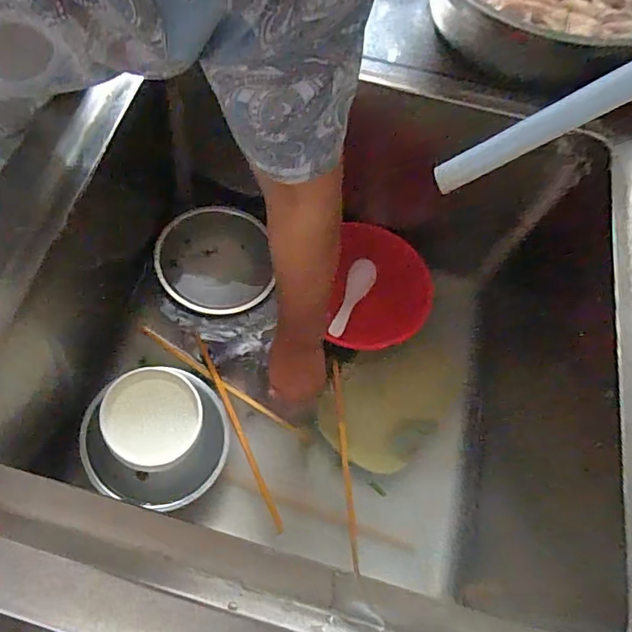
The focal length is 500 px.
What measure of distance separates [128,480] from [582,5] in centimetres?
69.8

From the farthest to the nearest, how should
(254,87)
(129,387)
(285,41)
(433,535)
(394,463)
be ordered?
(394,463)
(433,535)
(129,387)
(254,87)
(285,41)

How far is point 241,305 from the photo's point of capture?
653mm

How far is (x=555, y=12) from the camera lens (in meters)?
0.59

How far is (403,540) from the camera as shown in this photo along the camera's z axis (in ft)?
1.95

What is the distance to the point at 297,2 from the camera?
250 millimetres

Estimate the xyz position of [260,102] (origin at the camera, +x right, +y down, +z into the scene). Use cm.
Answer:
(-3.8, -12.9, 31.5)

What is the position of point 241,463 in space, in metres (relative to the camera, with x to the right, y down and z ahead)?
(-0.098, 0.182, 0.594)

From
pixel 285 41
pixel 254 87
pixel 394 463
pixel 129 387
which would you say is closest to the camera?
pixel 285 41

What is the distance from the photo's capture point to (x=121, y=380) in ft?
1.77

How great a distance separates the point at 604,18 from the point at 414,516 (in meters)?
0.57

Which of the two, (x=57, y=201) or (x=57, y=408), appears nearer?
(x=57, y=201)

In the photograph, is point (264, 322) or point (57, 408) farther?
point (264, 322)

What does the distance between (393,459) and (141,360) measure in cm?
35.0

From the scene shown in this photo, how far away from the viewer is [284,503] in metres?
0.58

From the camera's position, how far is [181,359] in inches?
24.34

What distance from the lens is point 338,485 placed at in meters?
0.59

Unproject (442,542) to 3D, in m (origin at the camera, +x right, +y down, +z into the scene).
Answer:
(0.136, 0.261, 0.584)

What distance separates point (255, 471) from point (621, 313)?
376 millimetres

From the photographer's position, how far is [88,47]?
9.31 inches

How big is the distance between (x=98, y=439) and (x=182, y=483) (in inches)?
4.25

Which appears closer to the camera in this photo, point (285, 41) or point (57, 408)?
point (285, 41)

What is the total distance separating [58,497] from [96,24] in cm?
27.0
